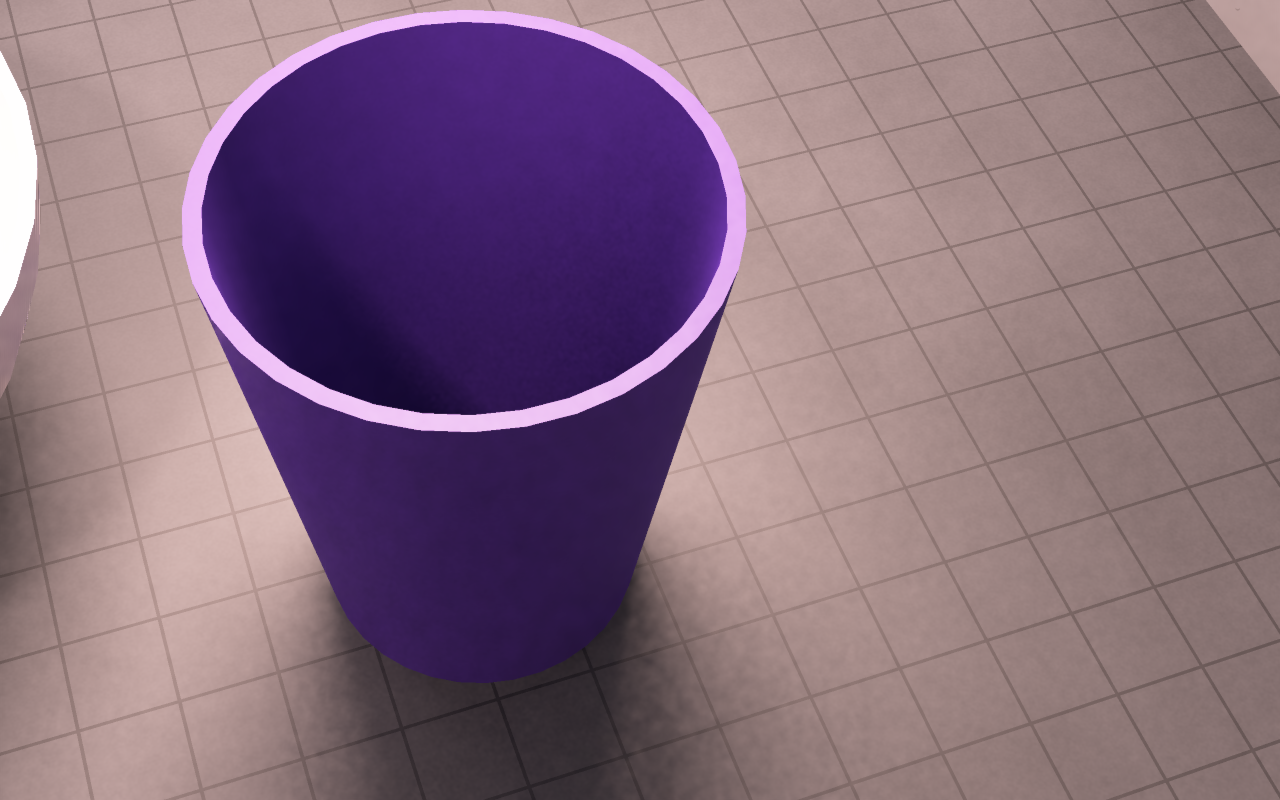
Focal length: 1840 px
Query: Check: the cup at <468, 292> nearer than 0.5 m to camera?
Result: Yes
Query: More than 0.14 m between the camera and pixel <237, 340>?
Result: Yes
Query: is pixel <538, 8> nearer to camera compared to pixel <582, 773>
Result: No
Query: If I'm looking through this camera, how far away is pixel <394, 564>? Give it in meters. Just the number.
Result: 0.311
Query: Need depth of pixel <539, 647> from the camera. Give it in meters. Just the number.
Result: 0.346
Query: depth from camera for pixel <435, 148>
Give it in meters. Just the number.
Result: 0.333
Query: Quick one: depth of pixel <255, 133>? Give it in meters. Just the number.
Result: 0.304
Query: Measure the straight-line distance from pixel <394, 564> to pixel <237, 340>. Give it in meters. Just the number.
Result: 0.056
